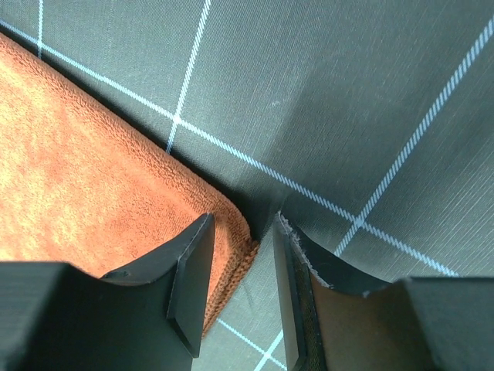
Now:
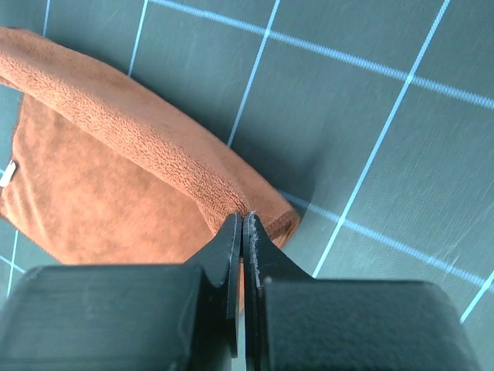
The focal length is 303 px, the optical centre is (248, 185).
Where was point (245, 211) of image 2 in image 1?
moved
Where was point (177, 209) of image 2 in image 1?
hidden
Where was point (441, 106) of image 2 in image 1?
[398, 269]
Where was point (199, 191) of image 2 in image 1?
moved
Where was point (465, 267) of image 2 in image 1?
out of view
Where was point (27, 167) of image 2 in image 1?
out of view
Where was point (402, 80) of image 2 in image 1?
[348, 224]
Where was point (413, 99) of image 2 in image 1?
[360, 250]
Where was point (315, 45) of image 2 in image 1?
[236, 151]
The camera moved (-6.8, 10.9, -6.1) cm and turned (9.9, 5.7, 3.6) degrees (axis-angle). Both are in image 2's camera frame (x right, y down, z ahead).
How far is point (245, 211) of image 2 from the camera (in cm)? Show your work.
Match in image 1: it moved, so can't triangulate
Estimated depth ≈ 14.9 cm
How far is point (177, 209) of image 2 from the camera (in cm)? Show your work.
Match in image 1: hidden, so can't triangulate
Estimated depth ≈ 26.3 cm
